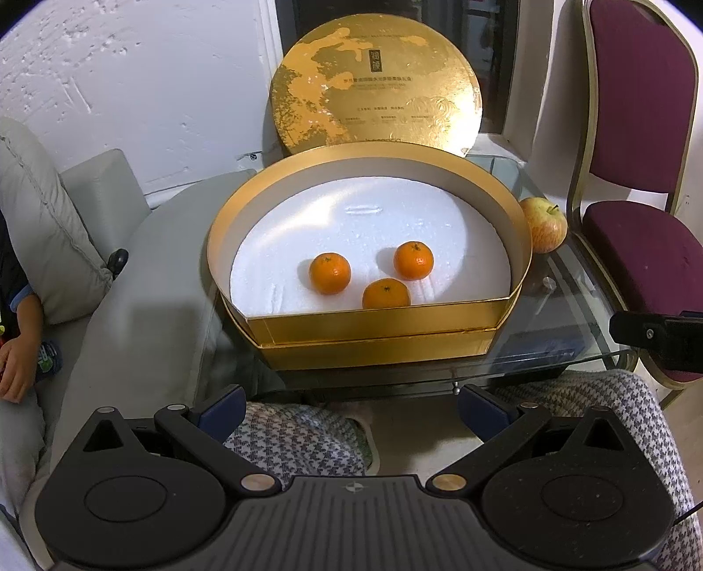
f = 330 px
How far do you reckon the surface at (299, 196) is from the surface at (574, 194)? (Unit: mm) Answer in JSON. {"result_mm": 516}
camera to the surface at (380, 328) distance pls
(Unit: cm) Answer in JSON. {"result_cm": 27.0}
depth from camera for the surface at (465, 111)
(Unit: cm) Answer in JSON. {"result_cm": 45.8}
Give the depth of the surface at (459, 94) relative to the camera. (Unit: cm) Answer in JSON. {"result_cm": 44.9}
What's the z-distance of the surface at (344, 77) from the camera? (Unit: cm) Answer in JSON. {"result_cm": 44.8}
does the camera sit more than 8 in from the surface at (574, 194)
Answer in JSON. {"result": true}
